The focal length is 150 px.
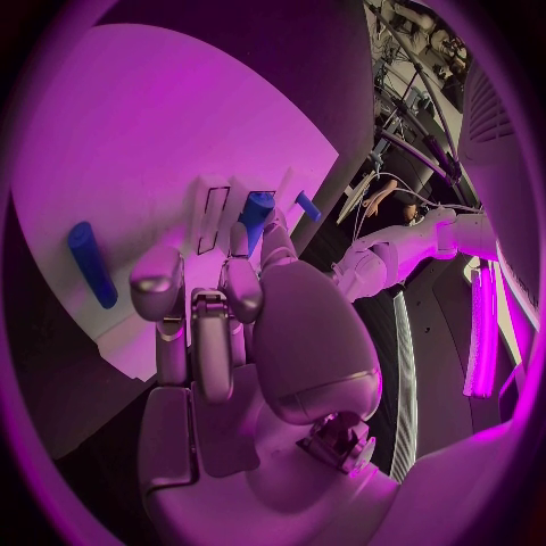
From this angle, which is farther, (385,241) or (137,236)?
(385,241)

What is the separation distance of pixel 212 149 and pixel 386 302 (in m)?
2.918

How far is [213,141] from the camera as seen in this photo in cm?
8.2

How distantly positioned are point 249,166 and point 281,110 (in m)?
0.049

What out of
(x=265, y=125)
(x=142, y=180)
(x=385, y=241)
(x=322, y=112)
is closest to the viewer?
(x=142, y=180)

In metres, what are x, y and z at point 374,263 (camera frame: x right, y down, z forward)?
(0.228, -0.015, 0.285)

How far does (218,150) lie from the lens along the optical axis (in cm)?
9.0

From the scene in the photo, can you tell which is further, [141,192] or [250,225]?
[250,225]

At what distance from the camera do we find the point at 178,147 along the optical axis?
6.8 centimetres

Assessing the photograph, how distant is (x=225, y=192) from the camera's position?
10.5cm

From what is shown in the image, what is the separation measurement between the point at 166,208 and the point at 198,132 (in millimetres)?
45

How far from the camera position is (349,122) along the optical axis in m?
0.198

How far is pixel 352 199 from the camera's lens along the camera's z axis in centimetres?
133.6

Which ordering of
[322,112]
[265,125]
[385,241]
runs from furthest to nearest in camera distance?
[385,241]
[322,112]
[265,125]

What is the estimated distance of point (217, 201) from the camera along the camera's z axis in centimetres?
10.6

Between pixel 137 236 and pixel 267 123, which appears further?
pixel 267 123

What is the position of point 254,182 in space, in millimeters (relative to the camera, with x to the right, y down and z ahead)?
(-13, -64, 128)

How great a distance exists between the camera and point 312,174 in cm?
22.6

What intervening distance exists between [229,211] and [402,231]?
425 millimetres

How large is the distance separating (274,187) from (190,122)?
12.0 centimetres

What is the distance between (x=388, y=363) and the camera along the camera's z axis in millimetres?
1447

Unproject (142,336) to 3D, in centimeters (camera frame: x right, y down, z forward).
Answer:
(-15.4, 6.2, 14.3)

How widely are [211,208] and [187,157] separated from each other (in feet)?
0.116
